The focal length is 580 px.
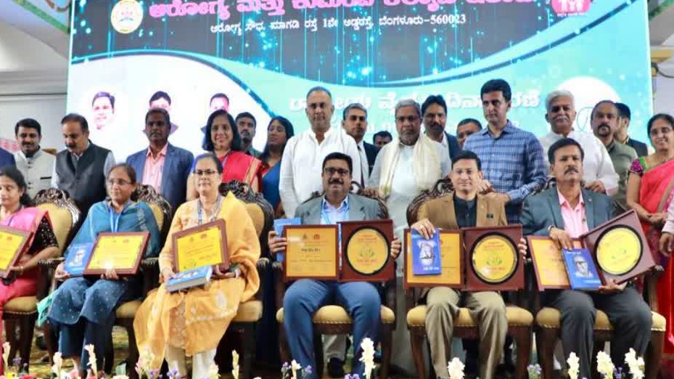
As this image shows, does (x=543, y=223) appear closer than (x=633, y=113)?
Yes

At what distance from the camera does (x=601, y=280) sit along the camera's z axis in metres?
2.88

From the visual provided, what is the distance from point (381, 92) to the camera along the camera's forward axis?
634 cm

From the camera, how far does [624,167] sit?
4.20 meters

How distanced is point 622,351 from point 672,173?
4.48 feet

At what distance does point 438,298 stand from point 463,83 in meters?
3.95

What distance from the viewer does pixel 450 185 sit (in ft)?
11.0

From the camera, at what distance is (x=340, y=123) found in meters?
4.72

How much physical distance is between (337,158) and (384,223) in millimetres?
530

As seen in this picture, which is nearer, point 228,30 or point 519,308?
point 519,308

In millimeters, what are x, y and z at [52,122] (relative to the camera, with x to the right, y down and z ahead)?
(-4854, -1145, 9701)

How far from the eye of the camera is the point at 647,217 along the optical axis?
343cm

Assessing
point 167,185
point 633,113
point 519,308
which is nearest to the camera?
point 519,308

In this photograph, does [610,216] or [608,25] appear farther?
[608,25]

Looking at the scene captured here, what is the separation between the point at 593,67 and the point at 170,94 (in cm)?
462

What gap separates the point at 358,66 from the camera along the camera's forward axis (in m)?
6.38

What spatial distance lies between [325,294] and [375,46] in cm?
401

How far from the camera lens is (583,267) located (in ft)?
9.48

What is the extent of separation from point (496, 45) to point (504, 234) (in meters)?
3.87

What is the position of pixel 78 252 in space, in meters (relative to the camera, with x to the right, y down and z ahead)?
(-1.48, 0.36, 3.28)

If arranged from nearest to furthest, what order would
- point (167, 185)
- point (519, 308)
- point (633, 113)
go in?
point (519, 308), point (167, 185), point (633, 113)

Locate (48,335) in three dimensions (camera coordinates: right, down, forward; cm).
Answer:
(-159, 81, 316)

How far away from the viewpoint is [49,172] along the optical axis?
5022 millimetres
